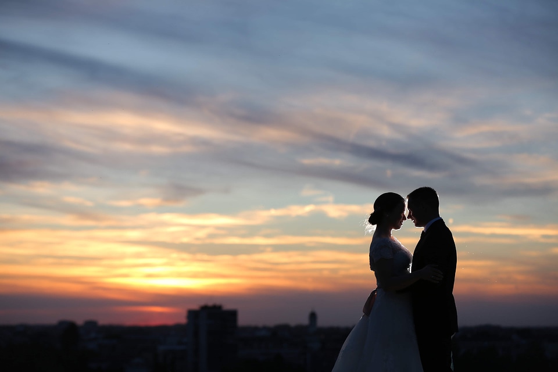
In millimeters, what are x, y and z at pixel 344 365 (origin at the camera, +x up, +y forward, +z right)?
(-1806, 7523, 662)

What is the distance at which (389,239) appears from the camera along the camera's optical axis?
7.48 m

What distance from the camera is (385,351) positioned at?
7.34 metres

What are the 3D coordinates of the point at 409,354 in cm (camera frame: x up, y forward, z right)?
(-163, 725, 126)

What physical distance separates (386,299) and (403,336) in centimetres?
40

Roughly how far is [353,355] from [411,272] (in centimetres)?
114

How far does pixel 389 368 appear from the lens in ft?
23.8

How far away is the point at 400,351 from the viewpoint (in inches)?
286

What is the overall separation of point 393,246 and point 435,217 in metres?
0.57

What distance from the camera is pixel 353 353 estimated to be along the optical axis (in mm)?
7539

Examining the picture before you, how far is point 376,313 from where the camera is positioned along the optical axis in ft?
24.7

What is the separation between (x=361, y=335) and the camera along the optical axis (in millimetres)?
7637

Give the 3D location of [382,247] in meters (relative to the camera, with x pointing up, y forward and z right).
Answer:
(-0.61, 7.41, 1.03)

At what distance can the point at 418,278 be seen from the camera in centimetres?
689

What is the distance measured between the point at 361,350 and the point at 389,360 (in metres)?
0.37

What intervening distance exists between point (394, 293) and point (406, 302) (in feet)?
0.47

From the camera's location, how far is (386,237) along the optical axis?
7551mm

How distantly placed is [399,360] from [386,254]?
1.02 m
